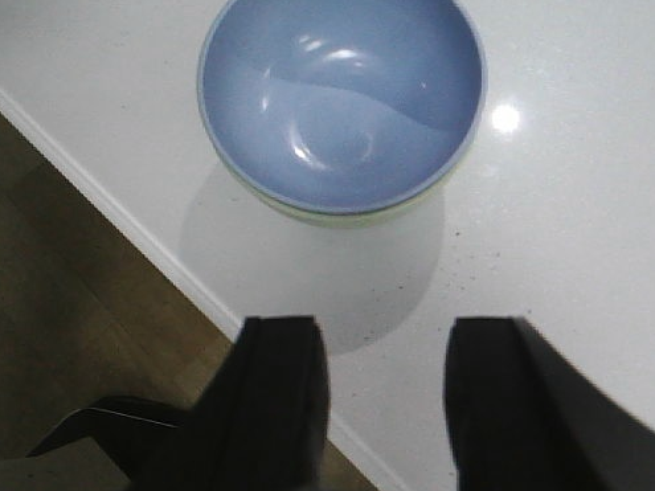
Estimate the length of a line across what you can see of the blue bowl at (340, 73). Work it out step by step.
Physical span ≈ 13.3 cm
Opposite edges: (199, 83), (482, 83)
Span in pixels = 482 − 199 = 283 px
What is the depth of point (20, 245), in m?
1.13
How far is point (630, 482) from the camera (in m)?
0.07
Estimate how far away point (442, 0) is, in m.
0.31
